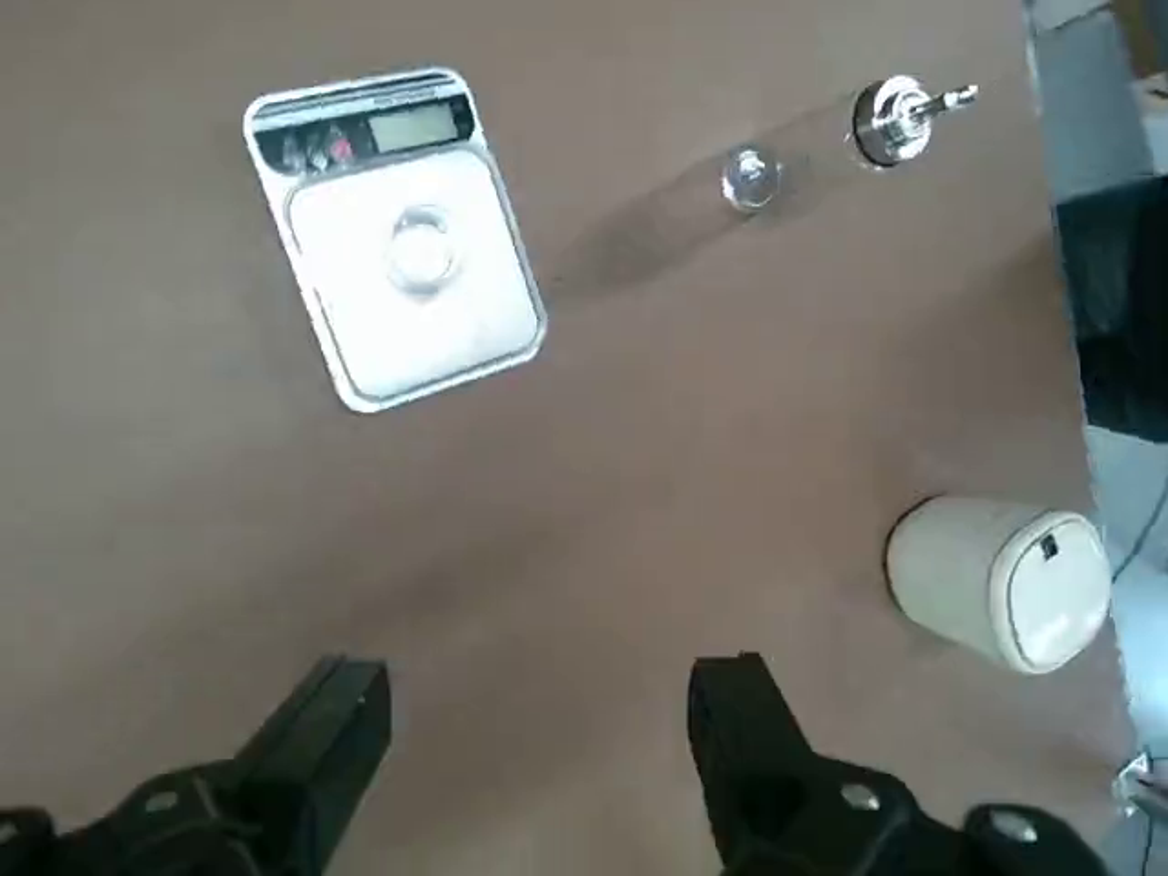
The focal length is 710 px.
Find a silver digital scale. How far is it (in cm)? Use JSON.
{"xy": [378, 174], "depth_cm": 45.0}
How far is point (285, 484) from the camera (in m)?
0.476
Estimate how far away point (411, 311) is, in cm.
46.8
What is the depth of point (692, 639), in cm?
61.8
